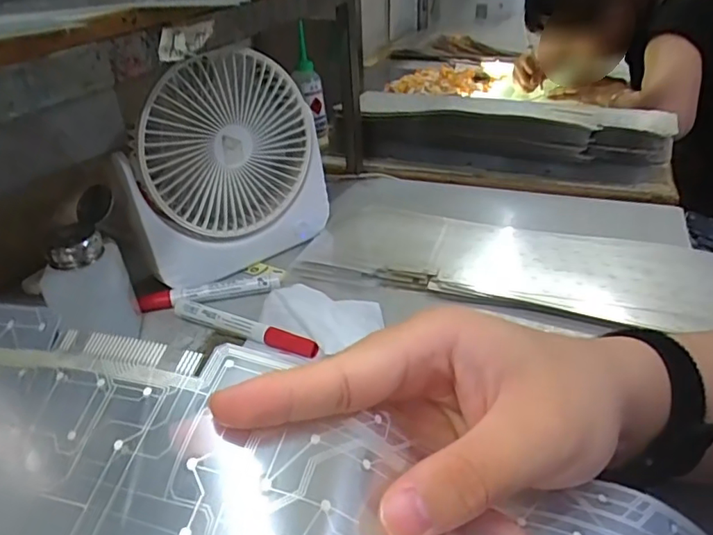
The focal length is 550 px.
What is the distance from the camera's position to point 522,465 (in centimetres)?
16.4

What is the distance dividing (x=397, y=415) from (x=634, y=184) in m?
0.611

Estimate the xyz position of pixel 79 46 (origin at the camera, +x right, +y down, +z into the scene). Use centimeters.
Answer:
(-14.6, -11.7, 28.9)

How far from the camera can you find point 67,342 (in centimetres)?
20.4

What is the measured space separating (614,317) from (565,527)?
0.982 ft

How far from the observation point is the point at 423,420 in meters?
0.202

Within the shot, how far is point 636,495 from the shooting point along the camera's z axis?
7.67 inches

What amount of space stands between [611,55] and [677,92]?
0.587 metres

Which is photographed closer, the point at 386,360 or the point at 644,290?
the point at 386,360

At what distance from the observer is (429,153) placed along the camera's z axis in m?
0.779

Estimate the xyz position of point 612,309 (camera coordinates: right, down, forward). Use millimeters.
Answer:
(210, 34, 445)

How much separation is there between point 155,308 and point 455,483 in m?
0.395

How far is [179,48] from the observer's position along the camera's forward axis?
354 millimetres

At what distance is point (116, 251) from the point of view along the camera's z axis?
44.9 centimetres

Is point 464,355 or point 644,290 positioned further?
point 644,290

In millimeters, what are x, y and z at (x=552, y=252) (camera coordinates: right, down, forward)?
(191, -15, 531)

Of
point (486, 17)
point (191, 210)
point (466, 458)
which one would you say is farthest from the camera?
point (486, 17)

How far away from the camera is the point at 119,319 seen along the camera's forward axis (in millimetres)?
444

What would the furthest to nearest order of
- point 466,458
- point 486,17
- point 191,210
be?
1. point 486,17
2. point 191,210
3. point 466,458

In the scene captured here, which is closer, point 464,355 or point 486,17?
point 464,355

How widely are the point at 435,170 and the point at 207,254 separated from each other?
1.193 feet

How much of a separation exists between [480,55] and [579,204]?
3.332ft

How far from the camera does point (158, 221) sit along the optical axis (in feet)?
1.580
